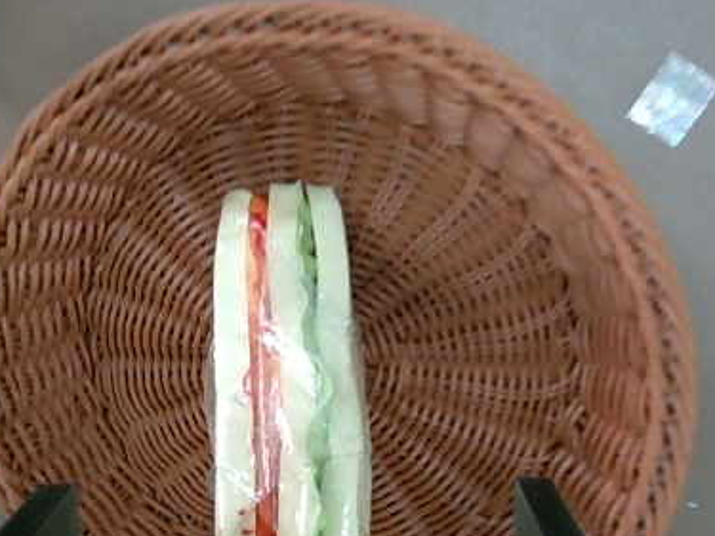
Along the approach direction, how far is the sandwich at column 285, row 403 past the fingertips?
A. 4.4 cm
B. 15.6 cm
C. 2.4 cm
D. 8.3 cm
D. 8.3 cm
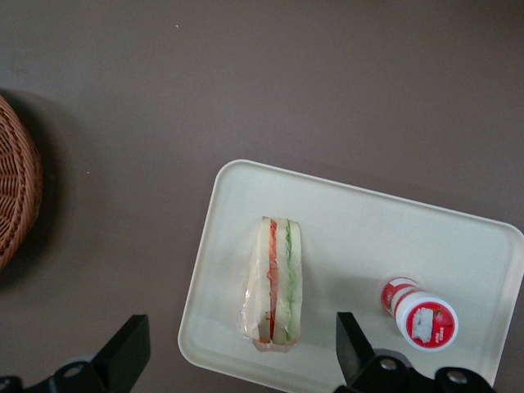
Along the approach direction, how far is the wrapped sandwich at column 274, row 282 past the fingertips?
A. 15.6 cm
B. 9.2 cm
A. 15.6 cm
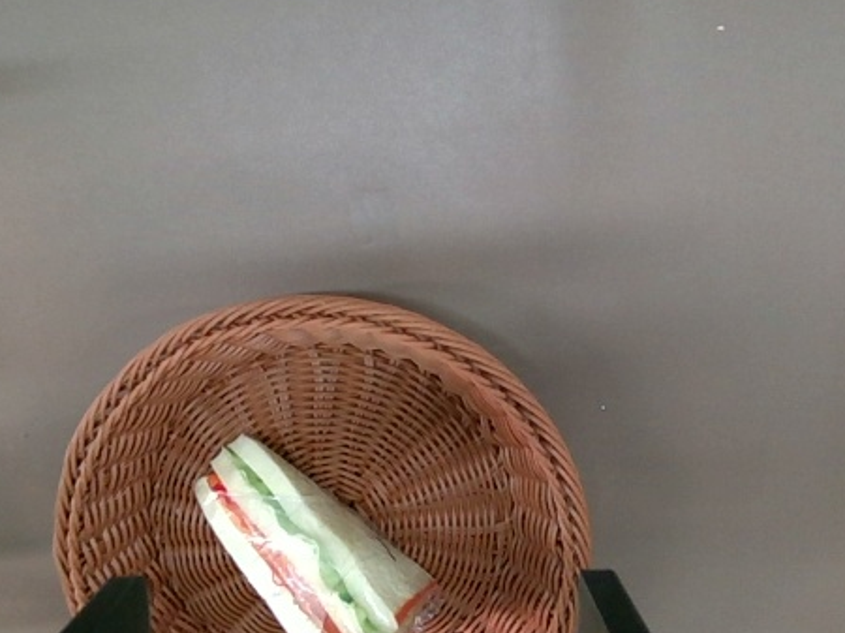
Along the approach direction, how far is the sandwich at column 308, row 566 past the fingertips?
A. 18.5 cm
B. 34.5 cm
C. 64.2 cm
A. 18.5 cm
